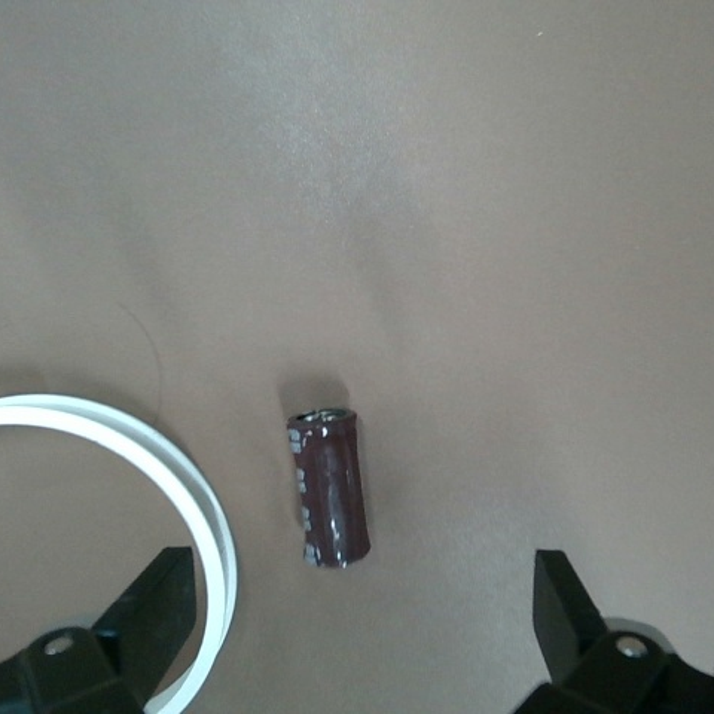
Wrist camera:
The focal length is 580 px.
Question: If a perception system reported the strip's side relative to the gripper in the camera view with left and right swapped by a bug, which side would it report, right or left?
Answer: right

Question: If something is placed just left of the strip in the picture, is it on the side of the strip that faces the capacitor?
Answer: no

